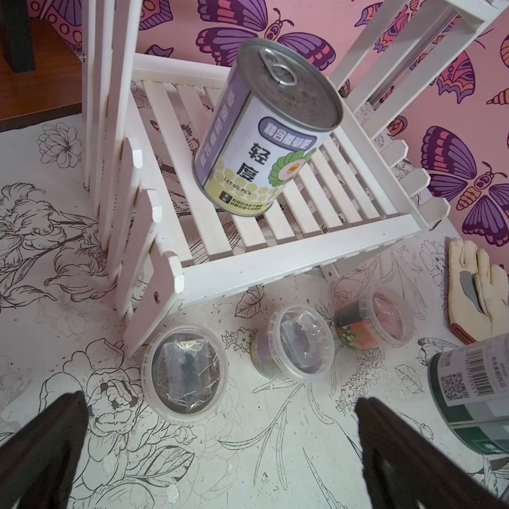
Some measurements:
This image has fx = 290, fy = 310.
The can at (278, 113) lies to the gripper's right.
In the gripper's forward direction, the gap from the tips to the can at (278, 113) measures 105 millimeters.
The tool-frame vertical offset from the gripper line to the can at (278, 113) comes out to 79 millimeters up.
